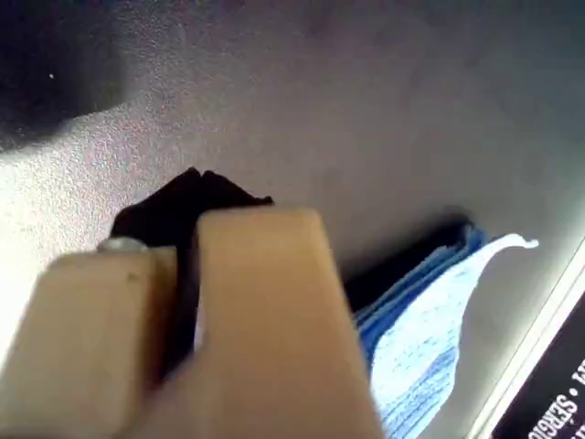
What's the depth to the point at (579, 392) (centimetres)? 66.2
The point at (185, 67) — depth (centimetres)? 12.3
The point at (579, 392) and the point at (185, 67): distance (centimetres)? 75.5
